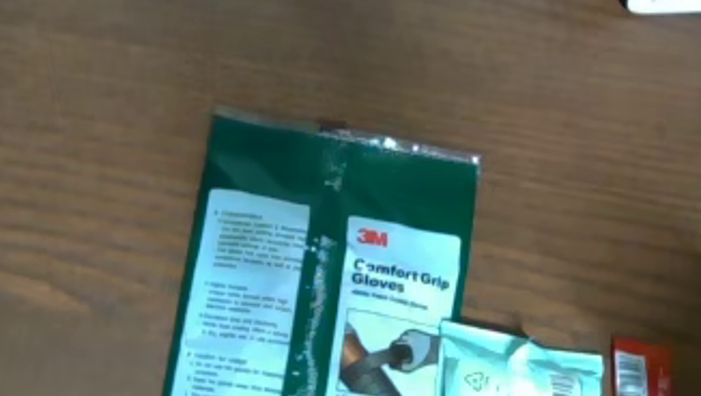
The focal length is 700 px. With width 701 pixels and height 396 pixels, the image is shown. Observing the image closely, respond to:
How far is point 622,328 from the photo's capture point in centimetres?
36.5

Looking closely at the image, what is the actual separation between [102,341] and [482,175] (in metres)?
0.210

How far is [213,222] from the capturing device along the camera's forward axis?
0.339 m

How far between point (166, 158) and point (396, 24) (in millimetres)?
147

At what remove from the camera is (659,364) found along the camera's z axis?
360mm

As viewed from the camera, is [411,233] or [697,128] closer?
[411,233]

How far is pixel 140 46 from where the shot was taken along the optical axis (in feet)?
1.203

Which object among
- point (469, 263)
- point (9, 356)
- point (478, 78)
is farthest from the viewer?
point (478, 78)

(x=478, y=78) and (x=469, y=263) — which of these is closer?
(x=469, y=263)

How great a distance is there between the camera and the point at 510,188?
377 millimetres

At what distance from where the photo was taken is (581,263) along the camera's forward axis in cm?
37.2

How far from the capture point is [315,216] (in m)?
0.345

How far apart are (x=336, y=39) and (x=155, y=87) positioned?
0.100m

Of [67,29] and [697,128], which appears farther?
[697,128]

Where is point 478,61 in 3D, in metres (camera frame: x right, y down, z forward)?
(0.071, -0.076, 0.396)

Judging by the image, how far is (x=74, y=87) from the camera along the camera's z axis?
1.163ft

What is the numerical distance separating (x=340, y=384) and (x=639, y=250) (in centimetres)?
18.0

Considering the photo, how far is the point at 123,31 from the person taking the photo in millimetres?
368

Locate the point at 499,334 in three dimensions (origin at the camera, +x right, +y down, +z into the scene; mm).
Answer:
(74, 68, 346)

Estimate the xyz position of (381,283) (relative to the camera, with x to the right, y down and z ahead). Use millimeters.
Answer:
(15, 42, 340)

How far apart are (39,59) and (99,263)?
0.112 metres

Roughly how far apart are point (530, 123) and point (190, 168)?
0.608 ft

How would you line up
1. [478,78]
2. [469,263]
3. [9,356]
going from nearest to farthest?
[9,356] → [469,263] → [478,78]
